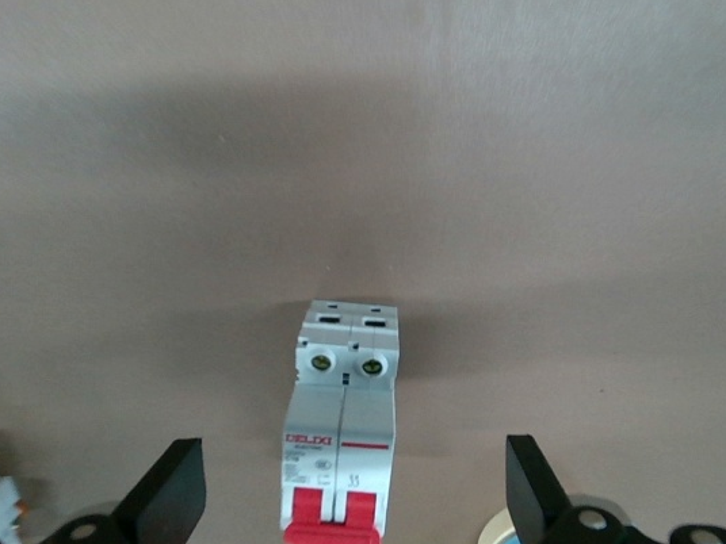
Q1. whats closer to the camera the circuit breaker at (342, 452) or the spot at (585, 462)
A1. the circuit breaker at (342, 452)

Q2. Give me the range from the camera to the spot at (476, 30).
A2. 18.6 cm

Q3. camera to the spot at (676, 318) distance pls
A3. 22.1 cm

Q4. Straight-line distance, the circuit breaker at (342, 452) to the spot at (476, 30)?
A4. 15.6 cm

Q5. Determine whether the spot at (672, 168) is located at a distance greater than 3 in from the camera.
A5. yes

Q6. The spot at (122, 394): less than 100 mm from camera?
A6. no

